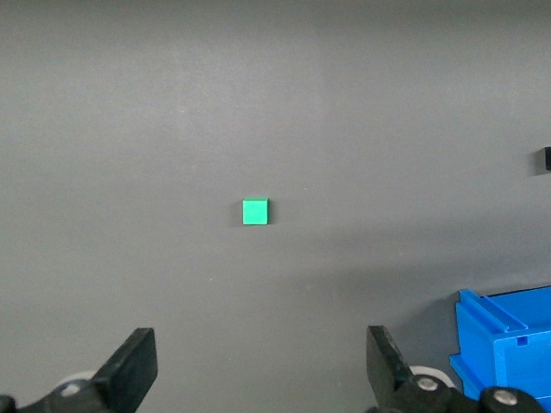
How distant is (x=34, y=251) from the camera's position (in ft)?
1.93

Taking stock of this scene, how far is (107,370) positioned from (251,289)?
18.80 inches

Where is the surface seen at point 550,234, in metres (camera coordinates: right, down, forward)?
(0.439, 0.045, 0.559)

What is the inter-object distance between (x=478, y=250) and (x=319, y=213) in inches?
10.40

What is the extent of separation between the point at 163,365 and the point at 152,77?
46.8 cm

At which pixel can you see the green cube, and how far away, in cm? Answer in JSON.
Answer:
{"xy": [255, 213], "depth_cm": 53.6}

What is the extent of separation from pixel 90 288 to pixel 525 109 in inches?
28.97

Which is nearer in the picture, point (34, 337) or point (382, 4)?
point (382, 4)

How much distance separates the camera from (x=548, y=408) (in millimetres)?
590

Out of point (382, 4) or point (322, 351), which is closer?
point (382, 4)

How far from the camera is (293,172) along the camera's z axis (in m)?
0.56

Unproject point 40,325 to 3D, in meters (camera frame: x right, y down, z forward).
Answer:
(-0.394, 0.200, 0.607)

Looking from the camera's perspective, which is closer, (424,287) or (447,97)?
(447,97)

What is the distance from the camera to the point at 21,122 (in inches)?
21.82

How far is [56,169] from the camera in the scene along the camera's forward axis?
56.4 cm

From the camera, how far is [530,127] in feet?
1.75

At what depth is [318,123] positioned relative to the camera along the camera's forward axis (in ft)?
1.78

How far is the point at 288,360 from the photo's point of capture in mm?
606
